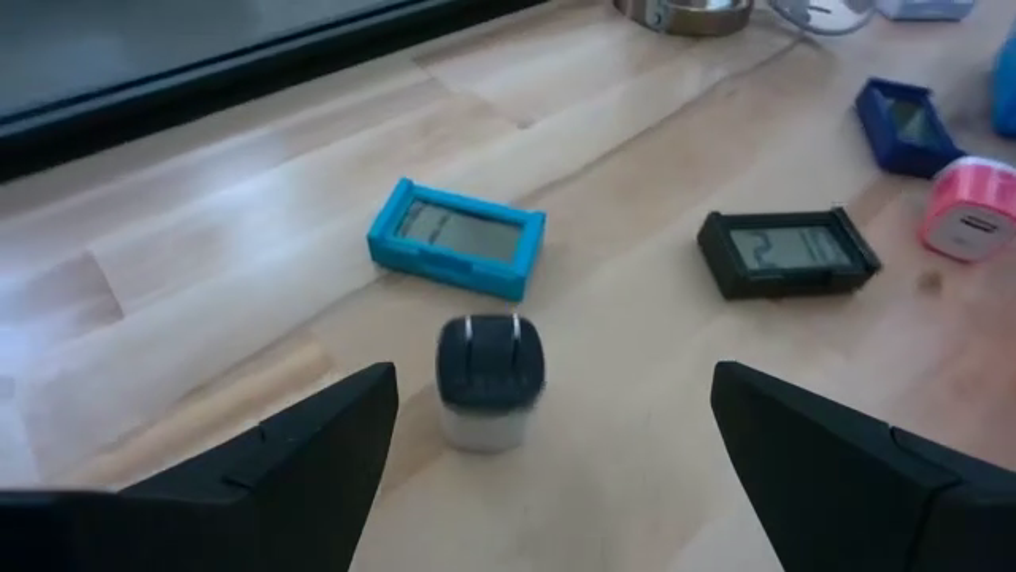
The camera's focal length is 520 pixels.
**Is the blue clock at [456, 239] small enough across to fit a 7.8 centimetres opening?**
Yes.

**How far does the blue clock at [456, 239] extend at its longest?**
Around 6.1 centimetres.

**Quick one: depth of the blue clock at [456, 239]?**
Around 19.6 centimetres.

